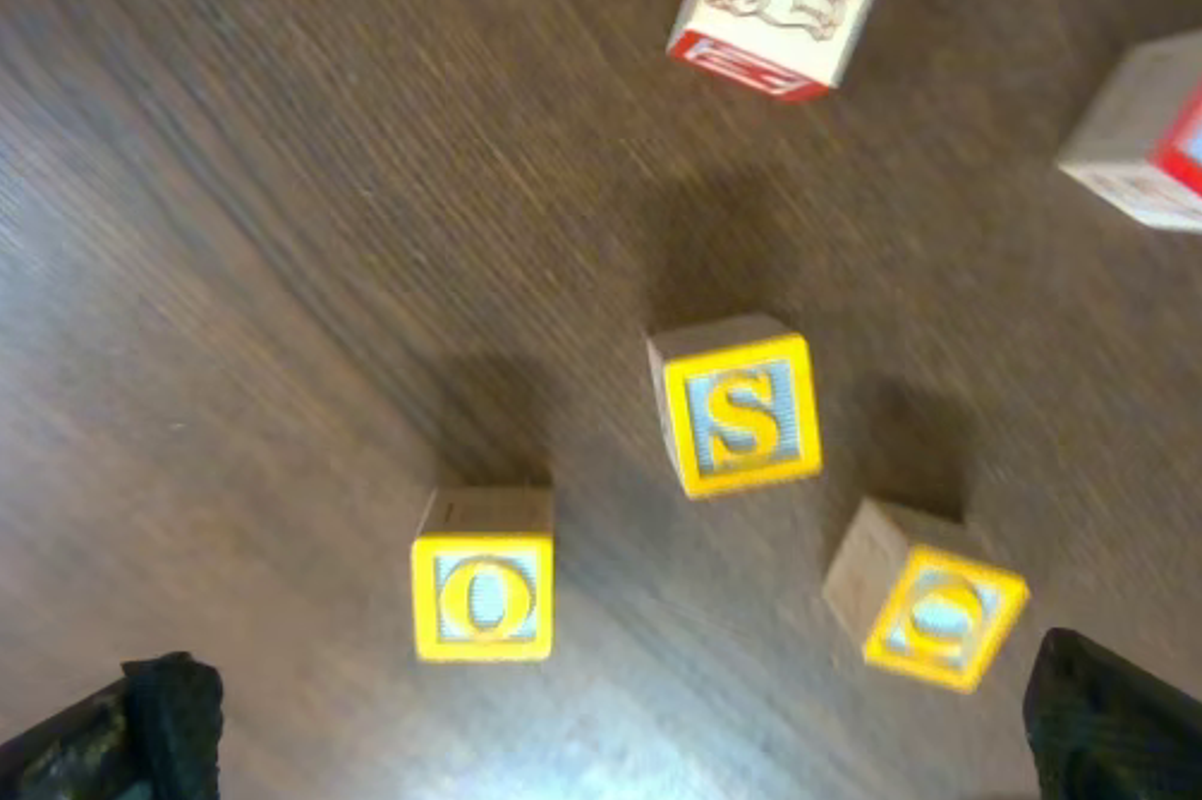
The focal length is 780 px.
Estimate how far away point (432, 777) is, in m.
0.223
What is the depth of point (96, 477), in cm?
19.3
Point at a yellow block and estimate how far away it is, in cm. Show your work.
Pixel: (729, 365)
Endpoints: (663, 419), (814, 388)
Span in pixels = √((814 − 663)² + (419 − 388)²) = 154 px
Actual span ≈ 3.2 cm
Depth = focal length × actual span / span in pixels = 780 × 3.2 / 154 = 16.2 cm
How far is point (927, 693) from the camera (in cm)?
22.3
